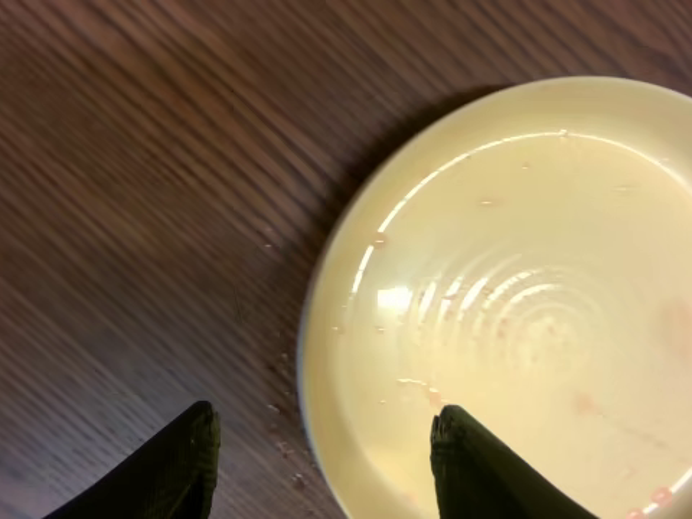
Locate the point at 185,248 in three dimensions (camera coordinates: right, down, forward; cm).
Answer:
(-5.8, -0.4, 16.7)

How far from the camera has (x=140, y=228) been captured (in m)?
0.164

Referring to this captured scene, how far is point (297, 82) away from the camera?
16.9 cm

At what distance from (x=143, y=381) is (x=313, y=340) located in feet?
0.217

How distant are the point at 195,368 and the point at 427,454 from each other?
0.095 meters

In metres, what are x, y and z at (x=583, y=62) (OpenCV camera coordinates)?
(0.093, -0.077, 0.185)

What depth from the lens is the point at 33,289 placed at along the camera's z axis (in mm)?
160

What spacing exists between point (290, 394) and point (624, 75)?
181mm

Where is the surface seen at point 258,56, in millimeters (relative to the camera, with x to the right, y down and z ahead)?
(-31, -73, 166)

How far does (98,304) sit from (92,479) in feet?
0.215

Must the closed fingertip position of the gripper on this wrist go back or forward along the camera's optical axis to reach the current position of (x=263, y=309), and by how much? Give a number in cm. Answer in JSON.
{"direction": "forward", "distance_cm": 7.8}

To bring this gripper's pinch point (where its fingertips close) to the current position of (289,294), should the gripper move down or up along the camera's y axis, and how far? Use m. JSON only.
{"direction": "up", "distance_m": 0.021}

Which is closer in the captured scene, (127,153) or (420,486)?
(127,153)

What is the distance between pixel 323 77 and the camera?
0.170 m

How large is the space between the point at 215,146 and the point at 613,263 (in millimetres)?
158

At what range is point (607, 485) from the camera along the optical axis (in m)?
0.195

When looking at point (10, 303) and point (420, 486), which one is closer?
point (10, 303)

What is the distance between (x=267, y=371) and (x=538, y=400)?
0.108 metres

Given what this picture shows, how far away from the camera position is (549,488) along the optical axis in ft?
0.206

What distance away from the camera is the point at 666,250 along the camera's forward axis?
0.183 meters

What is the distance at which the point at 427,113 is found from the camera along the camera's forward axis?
0.579ft

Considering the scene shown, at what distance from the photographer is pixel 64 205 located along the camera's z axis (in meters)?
0.160

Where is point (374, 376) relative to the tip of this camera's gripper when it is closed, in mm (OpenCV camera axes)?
(15, 10, 81)

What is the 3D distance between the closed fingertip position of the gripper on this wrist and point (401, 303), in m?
0.086
